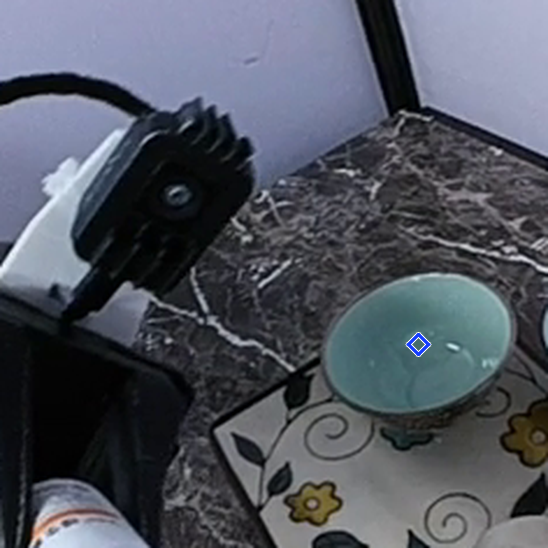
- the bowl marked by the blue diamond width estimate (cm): 11.9
